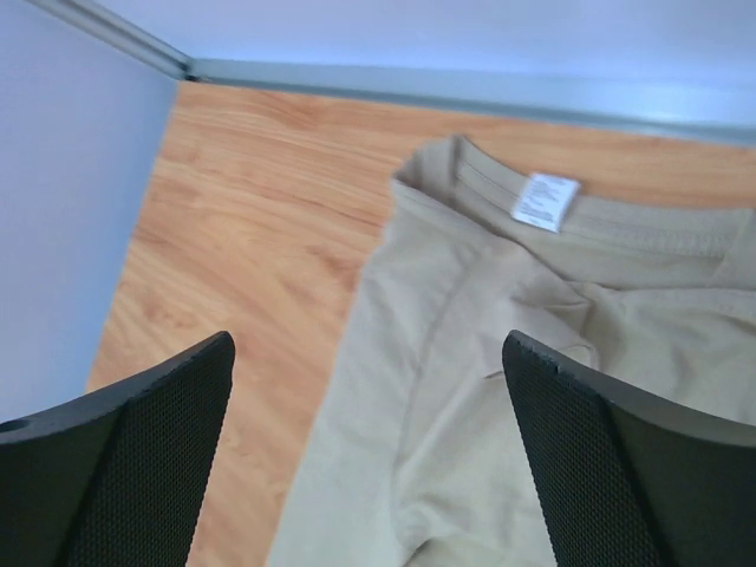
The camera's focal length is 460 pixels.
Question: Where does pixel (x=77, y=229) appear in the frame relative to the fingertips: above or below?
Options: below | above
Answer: above

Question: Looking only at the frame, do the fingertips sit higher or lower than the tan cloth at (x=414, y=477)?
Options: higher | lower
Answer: higher

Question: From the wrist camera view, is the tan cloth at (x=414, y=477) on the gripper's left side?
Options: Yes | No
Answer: No

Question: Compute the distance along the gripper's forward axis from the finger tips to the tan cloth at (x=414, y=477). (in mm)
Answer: 14 millimeters

